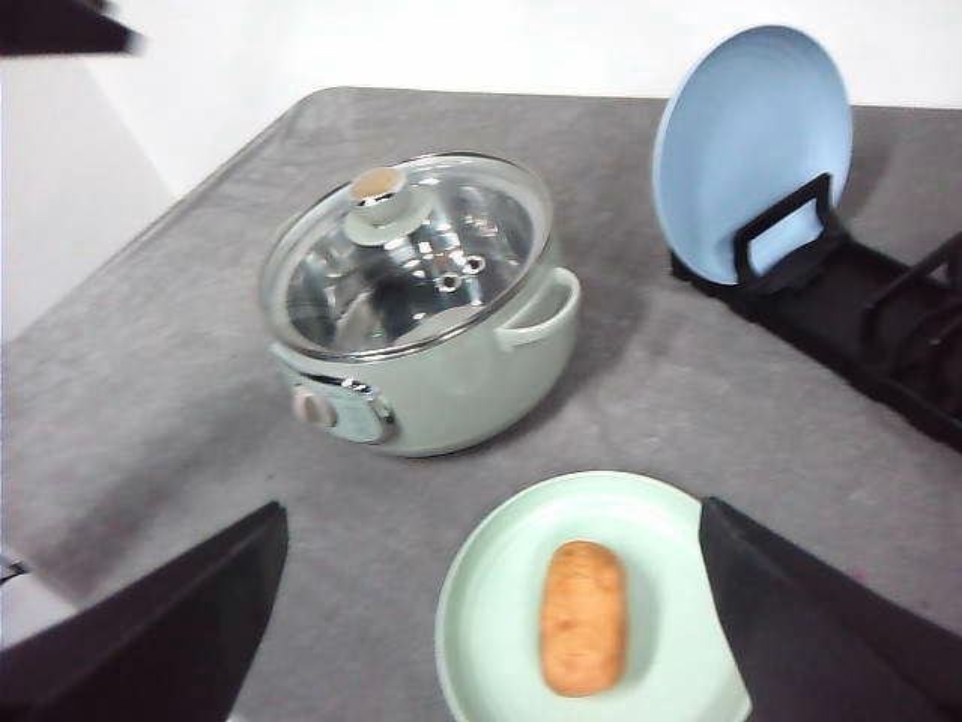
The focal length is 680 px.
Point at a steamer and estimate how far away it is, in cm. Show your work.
Location: (481, 391)
Edges: (277, 359), (559, 258)
Span in pixels = sqrt((559 - 277)**2 + (359 - 258)**2) = 300 px
Physical span ~ 22.3 cm
Distance from the camera = focal length * physical span / span in pixels = 680 * 22.3 / 300 = 50.5 cm
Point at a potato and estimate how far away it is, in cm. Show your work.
Location: (585, 617)
Edges: (540, 618), (626, 618)
Span in pixels = 626 - 540 = 86 px
Physical span ~ 4.9 cm
Distance from the camera = focal length * physical span / span in pixels = 680 * 4.9 / 86 = 38.7 cm
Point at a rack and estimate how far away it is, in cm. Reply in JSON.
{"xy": [872, 333], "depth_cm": 48.4}
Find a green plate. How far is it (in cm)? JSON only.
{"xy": [496, 588], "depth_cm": 46.1}
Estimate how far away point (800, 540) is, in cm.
44.4
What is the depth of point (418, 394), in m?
0.478
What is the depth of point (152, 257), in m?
0.888
